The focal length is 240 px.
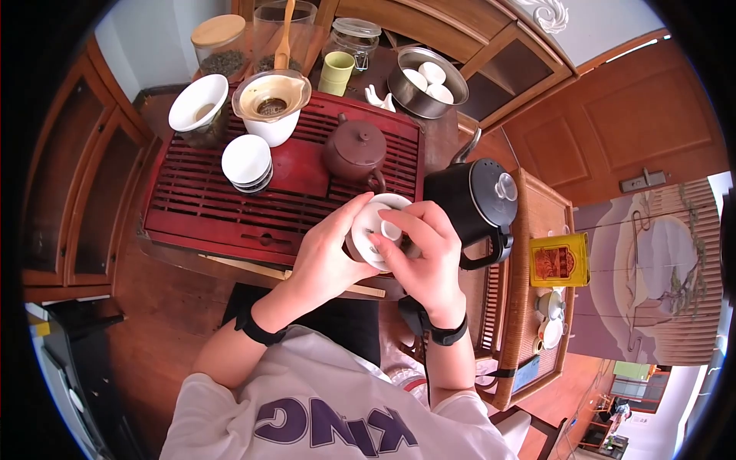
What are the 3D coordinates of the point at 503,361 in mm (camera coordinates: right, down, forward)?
(342, 311, 526)

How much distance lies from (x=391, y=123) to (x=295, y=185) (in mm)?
186

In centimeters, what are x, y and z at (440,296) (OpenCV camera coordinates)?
(6.7, 5.3, 24.7)

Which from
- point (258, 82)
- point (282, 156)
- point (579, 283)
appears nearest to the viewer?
point (258, 82)

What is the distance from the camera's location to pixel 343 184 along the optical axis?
31.7 cm

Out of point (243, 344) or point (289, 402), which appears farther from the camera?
point (243, 344)

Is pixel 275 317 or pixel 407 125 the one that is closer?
pixel 275 317

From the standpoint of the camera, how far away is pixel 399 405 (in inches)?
10.00

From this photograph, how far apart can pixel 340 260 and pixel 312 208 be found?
9.6 centimetres

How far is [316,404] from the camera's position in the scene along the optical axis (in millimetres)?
213

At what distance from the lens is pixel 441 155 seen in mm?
449

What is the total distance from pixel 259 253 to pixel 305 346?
0.554 feet

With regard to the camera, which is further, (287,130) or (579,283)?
(579,283)

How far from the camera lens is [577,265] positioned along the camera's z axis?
425 mm

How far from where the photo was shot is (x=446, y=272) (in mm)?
234

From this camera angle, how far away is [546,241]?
0.503m

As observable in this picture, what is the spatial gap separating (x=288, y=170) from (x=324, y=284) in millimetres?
165

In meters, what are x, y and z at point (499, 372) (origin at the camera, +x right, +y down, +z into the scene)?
(0.336, 0.345, 0.522)

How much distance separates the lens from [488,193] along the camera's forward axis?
0.955 ft

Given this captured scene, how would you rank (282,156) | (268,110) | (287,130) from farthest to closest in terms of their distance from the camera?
(282,156) → (287,130) → (268,110)

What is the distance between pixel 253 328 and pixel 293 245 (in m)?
0.118

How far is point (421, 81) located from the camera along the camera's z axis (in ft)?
1.227

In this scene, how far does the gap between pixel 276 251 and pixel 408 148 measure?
10.10 inches
